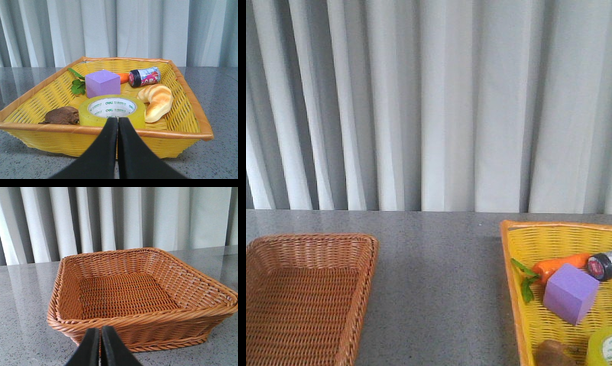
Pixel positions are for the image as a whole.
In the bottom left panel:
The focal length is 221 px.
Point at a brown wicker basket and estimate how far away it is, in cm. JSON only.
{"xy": [149, 319], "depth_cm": 23.9}
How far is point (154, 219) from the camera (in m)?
0.754
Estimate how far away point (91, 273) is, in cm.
54.1
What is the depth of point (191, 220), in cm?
76.6
